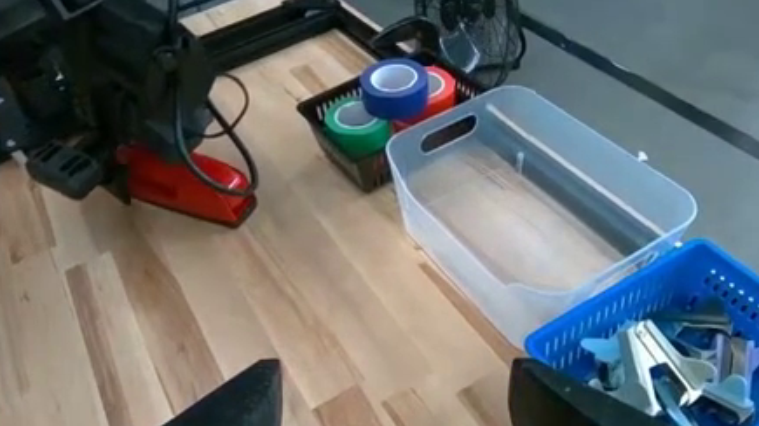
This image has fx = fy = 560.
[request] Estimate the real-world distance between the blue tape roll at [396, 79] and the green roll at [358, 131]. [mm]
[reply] 70 mm
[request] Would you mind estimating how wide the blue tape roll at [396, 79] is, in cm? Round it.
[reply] 6 cm
